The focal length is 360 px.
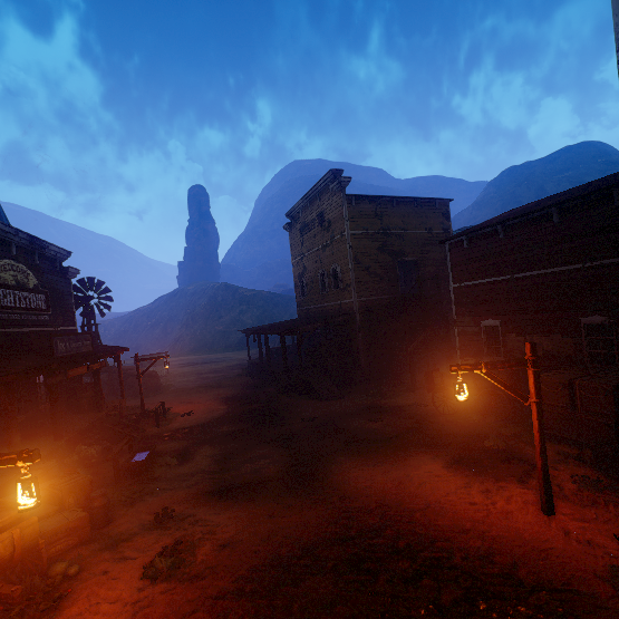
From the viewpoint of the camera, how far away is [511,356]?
13.7 meters

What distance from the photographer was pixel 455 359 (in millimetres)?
20172

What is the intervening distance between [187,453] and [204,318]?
56.9 metres

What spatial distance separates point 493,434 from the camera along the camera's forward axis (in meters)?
11.0

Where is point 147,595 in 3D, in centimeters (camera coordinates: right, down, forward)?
(-271, 482, 605)

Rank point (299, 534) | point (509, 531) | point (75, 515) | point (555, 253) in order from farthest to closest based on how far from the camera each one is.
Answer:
point (555, 253) → point (75, 515) → point (299, 534) → point (509, 531)

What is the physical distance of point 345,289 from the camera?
2188 cm

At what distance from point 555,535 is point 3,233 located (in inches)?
735

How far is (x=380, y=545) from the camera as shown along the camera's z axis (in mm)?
6493

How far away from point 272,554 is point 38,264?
635 inches

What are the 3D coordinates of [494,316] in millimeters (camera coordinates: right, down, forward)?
(7602, 276, 14287)

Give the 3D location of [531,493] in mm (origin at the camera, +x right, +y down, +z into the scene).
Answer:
(4863, 4020, 7519)

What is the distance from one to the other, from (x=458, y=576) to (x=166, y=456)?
10.3 m

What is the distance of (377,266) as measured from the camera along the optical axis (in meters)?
21.6

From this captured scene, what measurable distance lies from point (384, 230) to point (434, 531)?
17910 mm

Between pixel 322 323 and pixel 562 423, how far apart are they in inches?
478

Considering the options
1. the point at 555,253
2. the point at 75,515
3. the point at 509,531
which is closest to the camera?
the point at 509,531

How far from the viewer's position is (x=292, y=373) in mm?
21905

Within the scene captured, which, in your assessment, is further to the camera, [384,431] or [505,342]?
[505,342]

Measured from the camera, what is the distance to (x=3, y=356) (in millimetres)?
12132

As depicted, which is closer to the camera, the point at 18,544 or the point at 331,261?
the point at 18,544

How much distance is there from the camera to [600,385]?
29.5ft

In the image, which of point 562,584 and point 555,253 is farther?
point 555,253
